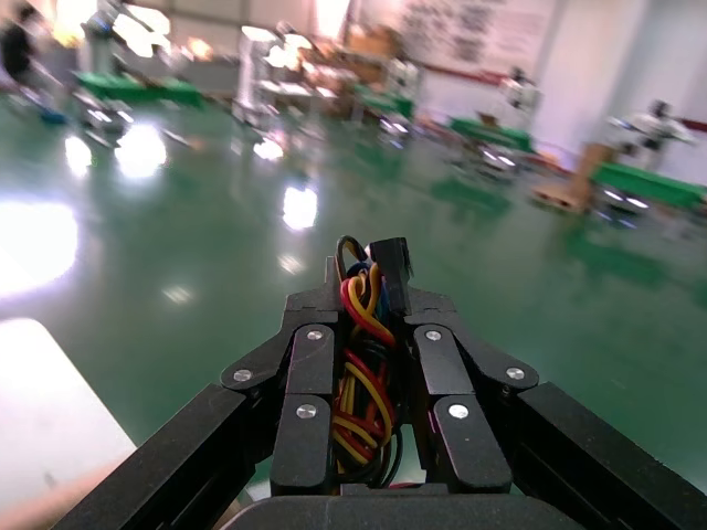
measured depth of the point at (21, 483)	27.8 in
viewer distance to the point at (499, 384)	4.0 in
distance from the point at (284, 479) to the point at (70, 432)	35.9 in
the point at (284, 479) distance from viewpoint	2.9 in
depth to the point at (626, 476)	3.0 in
